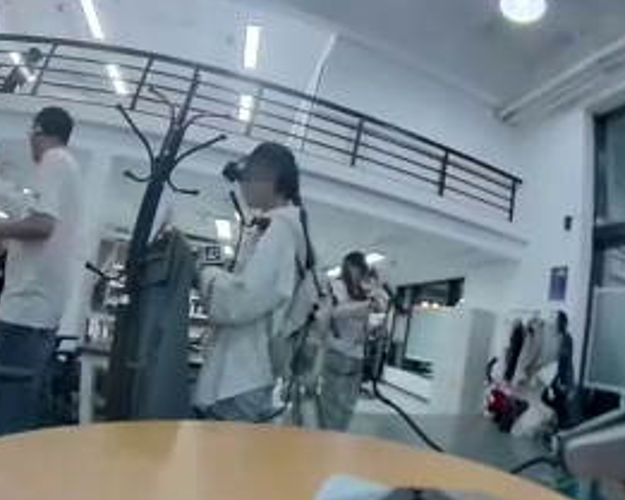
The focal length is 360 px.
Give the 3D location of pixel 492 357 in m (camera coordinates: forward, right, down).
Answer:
(4.163, 2.333, 1.388)

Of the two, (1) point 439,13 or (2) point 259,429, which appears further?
(1) point 439,13

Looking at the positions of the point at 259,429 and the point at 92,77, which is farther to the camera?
the point at 92,77

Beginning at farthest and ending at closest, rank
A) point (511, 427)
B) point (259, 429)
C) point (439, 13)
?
point (439, 13) → point (511, 427) → point (259, 429)

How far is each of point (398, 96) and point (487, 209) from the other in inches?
69.23

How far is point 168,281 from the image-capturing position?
3.317 ft

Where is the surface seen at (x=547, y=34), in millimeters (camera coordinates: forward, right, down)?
(3489, 2597, -2709)

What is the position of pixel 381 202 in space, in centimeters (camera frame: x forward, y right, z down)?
(369.5, 70.1, -50.5)

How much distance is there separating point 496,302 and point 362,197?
2.385m

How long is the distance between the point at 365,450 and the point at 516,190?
4.614 meters

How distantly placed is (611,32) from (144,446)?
506.0cm

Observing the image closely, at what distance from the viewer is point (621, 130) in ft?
10.633

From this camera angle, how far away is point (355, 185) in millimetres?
3609

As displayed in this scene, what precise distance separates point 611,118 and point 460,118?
6.238 feet

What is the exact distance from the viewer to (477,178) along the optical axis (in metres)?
4.160

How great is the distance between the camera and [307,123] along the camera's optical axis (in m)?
3.901

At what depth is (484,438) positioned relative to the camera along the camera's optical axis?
2904mm

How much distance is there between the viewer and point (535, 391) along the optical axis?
10.123 feet

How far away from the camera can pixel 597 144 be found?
3.471m

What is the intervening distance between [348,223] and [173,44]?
3.695 m

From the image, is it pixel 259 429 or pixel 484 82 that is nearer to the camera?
pixel 259 429

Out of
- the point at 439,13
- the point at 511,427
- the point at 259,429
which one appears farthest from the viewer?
the point at 439,13

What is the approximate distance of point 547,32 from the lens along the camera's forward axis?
11.344ft
